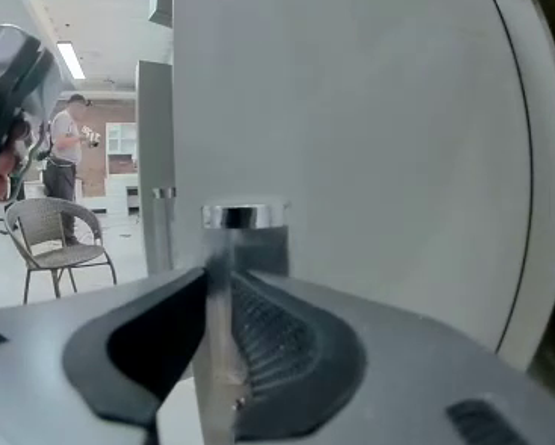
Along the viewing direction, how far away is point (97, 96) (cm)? 308.4
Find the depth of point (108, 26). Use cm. 175.2
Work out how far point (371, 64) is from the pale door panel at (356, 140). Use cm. 4.3
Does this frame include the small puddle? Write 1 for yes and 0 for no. 0
